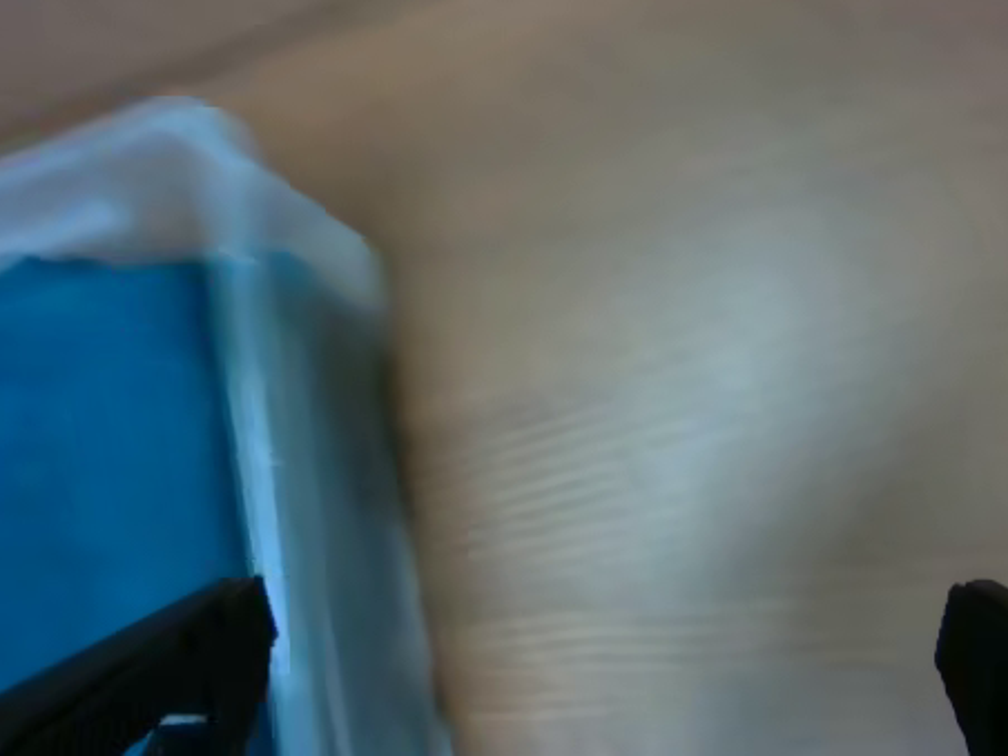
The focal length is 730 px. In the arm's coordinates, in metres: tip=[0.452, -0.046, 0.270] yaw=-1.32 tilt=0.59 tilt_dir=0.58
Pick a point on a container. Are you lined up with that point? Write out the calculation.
Container: pixel (311, 467)
Where the gripper would land: (725, 490)
Error right in the picture: about -0.167 m
Error up in the picture: about 0.012 m
Picture right, in the arm's axes = (cos(yaw), sin(yaw)) = (cos(-1.32), sin(-1.32)) = (0.248, -0.969)
Picture up, in the arm's axes = (-sin(yaw), cos(yaw)) = (0.969, 0.248)
Move = error right * picture right + error up * picture up = -0.167 * (0.248, -0.969) + 0.012 * (0.969, 0.248) = (-0.030, 0.165) m
New position = tip + move = (0.452, -0.046) + (-0.030, 0.165) = (0.422, 0.119) m
Distance to move = sqrt((-0.030)^2 + 0.165^2) = 0.168 m
Lined up (within 0.02 m)? 0.168 >= 0.02, so no
